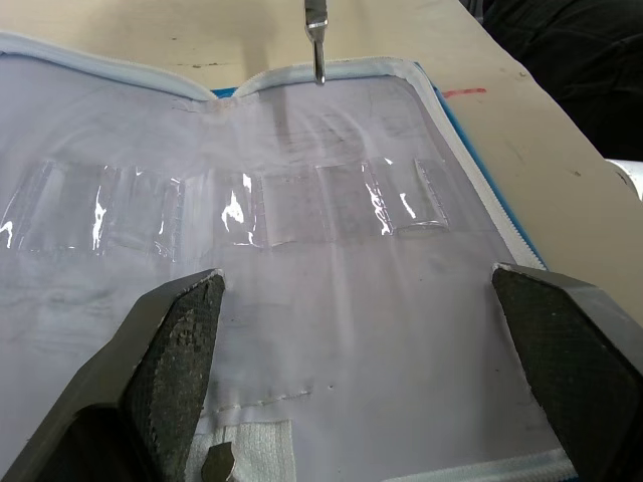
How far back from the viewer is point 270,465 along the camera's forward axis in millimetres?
75

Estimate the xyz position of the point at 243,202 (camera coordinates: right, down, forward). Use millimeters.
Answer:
(-23, -11, 116)

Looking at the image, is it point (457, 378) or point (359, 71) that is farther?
point (359, 71)

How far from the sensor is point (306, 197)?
11.6cm

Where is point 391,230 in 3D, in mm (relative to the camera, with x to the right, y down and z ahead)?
(19, -3, 108)

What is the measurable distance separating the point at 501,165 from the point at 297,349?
0.097 m

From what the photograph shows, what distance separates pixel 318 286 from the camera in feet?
0.319

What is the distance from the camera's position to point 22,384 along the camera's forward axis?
80 millimetres

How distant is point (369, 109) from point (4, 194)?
0.115 m

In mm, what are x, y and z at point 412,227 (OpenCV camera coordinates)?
(25, -4, 109)

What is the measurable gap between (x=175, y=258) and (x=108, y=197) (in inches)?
1.11

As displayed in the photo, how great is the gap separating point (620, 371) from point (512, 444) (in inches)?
1.09

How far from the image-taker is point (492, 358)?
8.6cm

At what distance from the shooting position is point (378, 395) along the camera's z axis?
80 millimetres

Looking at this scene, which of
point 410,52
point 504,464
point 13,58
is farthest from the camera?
point 410,52

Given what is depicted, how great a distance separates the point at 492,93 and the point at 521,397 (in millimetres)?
133

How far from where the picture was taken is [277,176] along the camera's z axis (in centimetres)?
12.1

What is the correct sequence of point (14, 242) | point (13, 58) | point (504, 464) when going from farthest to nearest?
point (13, 58) > point (14, 242) > point (504, 464)

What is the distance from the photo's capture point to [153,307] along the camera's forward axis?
0.232 feet

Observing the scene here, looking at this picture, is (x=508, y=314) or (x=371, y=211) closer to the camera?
(x=508, y=314)

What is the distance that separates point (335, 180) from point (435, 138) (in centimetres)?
4.1

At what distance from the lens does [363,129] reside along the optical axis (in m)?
0.137

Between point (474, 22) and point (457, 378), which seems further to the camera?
point (474, 22)
